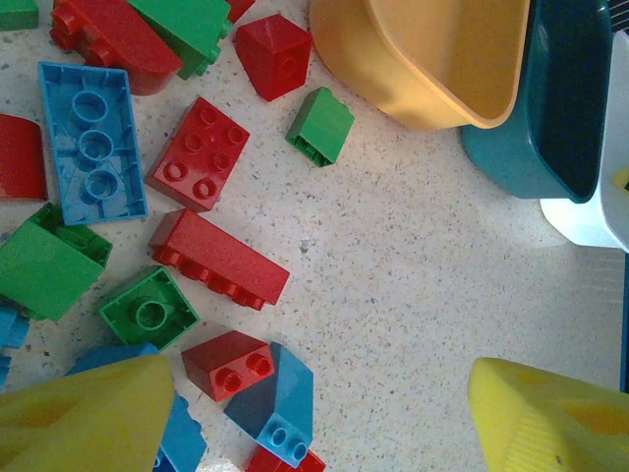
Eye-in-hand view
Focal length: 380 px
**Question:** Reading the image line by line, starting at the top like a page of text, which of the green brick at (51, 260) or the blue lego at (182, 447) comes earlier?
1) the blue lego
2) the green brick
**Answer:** 2) the green brick

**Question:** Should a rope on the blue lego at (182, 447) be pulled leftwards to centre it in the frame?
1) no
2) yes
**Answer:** 1) no

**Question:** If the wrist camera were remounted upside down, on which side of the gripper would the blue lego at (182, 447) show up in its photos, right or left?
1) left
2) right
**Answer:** 2) right

